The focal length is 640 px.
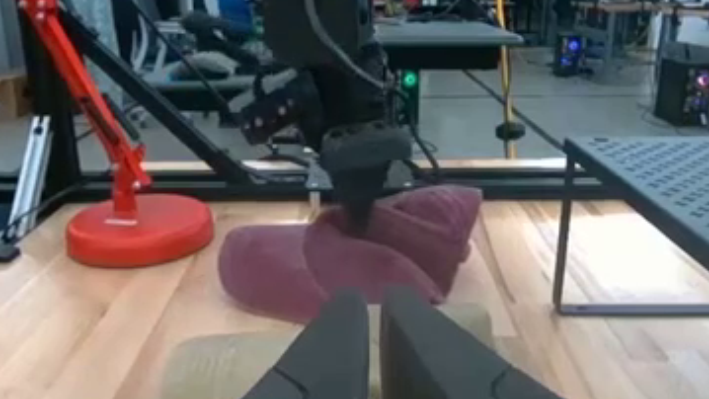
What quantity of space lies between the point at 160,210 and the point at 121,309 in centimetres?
17.8

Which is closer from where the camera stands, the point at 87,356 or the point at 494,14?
the point at 87,356

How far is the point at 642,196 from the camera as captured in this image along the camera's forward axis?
0.357 metres

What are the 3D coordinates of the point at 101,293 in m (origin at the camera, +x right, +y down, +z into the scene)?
(-0.219, 0.081, 0.538)

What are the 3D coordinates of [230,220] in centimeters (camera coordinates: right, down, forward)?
(-13.9, 2.3, 70.6)

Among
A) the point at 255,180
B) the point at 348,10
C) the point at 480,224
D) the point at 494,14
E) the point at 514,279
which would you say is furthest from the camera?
the point at 494,14

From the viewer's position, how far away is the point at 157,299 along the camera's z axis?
20.90 inches

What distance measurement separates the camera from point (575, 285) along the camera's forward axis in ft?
1.830

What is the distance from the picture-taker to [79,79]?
641 mm

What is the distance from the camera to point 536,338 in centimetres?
47.6

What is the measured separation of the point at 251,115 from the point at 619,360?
30.8cm

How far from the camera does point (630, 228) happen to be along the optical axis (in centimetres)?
68.3

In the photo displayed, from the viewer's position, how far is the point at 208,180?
2.608 feet

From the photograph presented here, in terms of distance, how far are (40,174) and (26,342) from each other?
0.308 m

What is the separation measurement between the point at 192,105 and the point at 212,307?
840 mm

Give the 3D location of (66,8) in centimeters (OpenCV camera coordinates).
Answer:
(-31.8, -21.0, 68.5)

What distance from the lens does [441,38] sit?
1265 millimetres

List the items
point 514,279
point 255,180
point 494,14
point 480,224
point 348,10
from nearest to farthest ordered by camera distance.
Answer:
point 348,10 → point 514,279 → point 480,224 → point 255,180 → point 494,14

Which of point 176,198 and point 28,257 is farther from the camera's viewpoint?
point 176,198

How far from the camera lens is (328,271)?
49.9 centimetres

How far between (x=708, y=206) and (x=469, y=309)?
15.3 centimetres

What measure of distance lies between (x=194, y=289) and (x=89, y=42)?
0.334 meters

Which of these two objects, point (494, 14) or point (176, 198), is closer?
point (176, 198)
